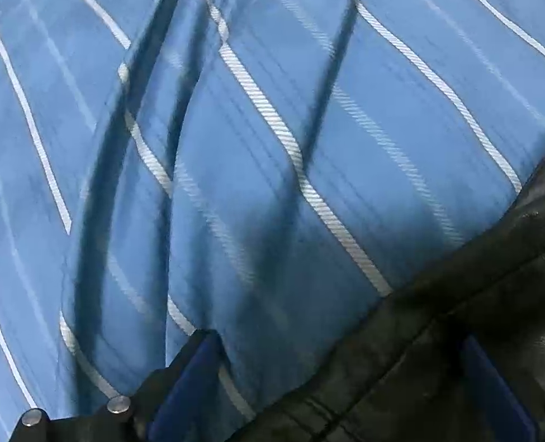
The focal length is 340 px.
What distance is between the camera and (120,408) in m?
0.070

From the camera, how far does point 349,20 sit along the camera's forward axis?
0.466 ft

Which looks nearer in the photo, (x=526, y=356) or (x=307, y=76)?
(x=526, y=356)

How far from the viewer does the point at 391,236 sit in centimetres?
11.9

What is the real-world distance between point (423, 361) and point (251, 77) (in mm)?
128

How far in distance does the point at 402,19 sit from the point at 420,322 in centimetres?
14.5

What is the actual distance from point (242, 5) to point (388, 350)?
0.578ft

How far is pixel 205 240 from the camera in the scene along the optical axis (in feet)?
0.403

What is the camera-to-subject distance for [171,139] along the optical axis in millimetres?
140

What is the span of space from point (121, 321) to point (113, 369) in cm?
2.1

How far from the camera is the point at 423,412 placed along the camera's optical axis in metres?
0.093

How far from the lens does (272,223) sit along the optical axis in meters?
0.122

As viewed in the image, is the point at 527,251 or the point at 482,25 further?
the point at 482,25

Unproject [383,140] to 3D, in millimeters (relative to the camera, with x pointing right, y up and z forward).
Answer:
(44, 33, 130)

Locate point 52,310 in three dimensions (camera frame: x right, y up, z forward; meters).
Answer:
(-0.109, -0.040, 0.136)

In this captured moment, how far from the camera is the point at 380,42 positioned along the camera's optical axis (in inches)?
5.62

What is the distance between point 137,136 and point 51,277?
78mm

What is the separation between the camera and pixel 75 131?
14.9 cm

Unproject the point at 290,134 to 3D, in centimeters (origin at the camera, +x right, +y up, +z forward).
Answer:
(0.6, 3.3, 12.7)

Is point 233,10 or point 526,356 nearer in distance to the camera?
point 526,356

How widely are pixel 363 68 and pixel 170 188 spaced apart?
99 mm
